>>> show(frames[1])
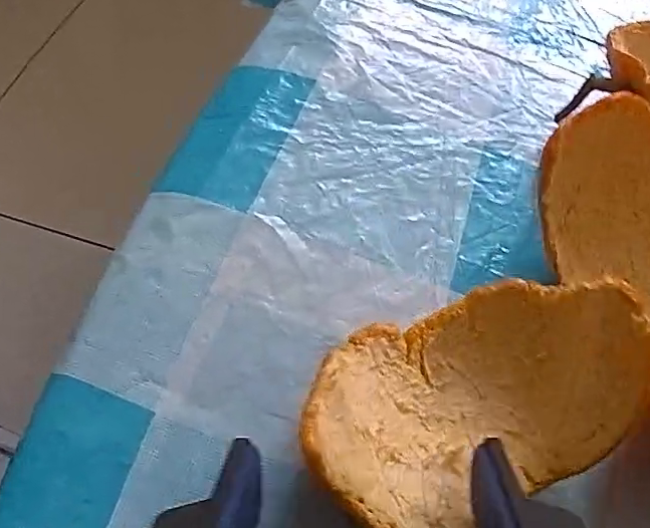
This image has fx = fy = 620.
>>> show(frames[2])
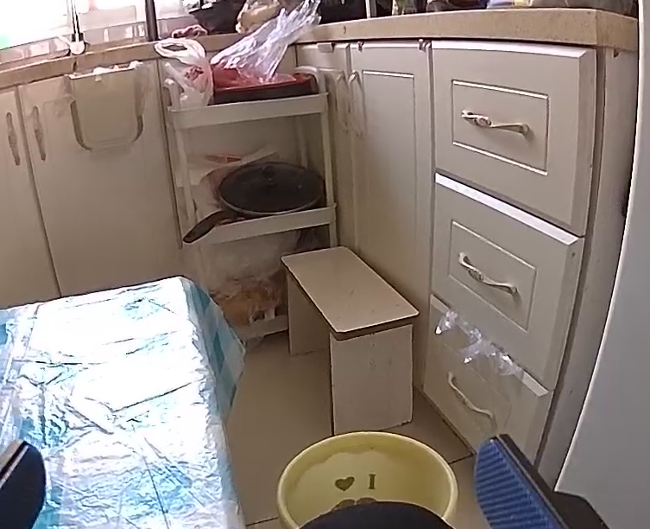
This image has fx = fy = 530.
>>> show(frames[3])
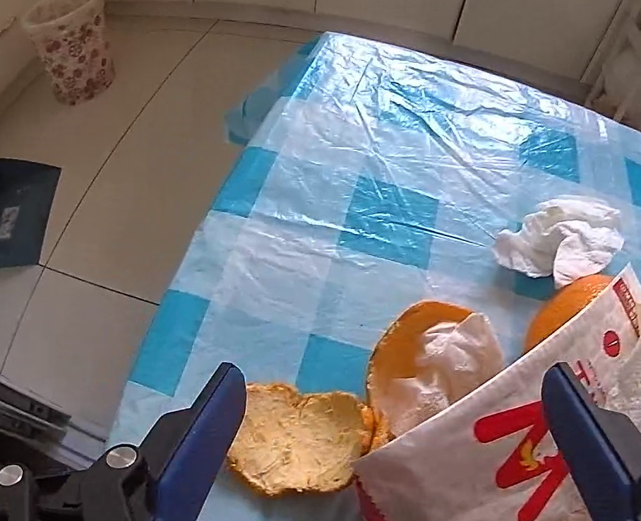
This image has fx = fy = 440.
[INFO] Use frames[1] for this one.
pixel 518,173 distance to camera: 181 mm.
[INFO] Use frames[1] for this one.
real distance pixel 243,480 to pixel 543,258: 107 mm.
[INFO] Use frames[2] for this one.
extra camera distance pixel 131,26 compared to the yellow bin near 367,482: 927 mm.
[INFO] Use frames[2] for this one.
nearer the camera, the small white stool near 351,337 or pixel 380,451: Pixel 380,451.
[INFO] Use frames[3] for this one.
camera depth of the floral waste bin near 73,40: 784 mm.
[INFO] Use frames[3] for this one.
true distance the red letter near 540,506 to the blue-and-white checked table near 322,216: 196 mm.
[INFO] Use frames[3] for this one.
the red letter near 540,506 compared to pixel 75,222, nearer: The red letter near 540,506.
